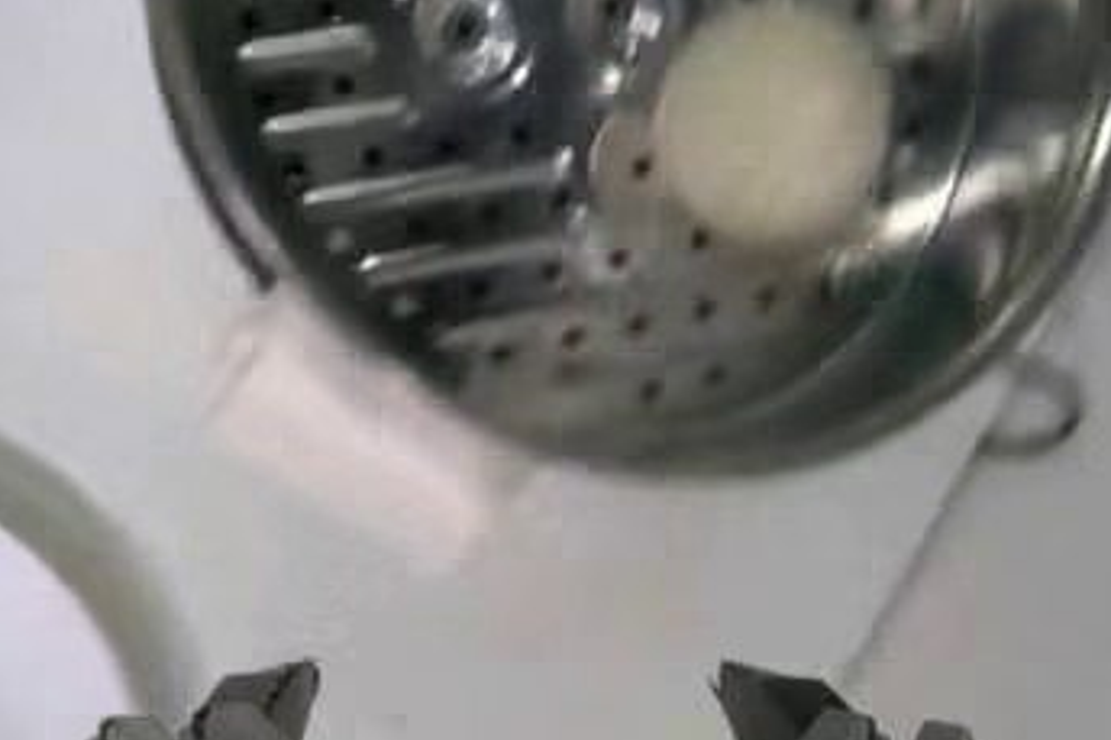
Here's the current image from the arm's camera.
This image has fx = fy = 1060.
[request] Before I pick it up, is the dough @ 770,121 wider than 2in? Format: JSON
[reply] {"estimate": true}
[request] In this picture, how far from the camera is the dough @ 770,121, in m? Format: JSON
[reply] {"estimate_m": 0.316}
